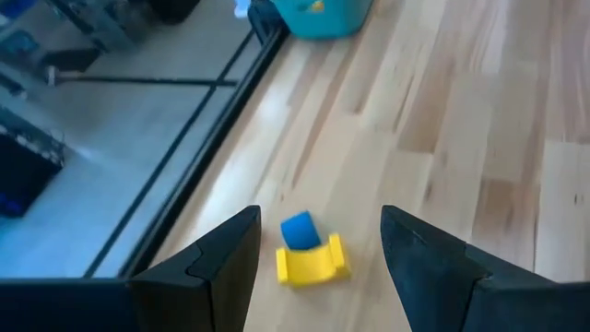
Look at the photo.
Please work out how wide the blue block located at (299, 230) is. Just about 3.3 cm.
Estimate the camera's range to the blue block located at (299, 230). The camera is 28.8 cm from the blue block located at (299, 230).
What's the z-distance of the yellow arch block located at (313, 263) from the camera? Looks like 27.4 cm.
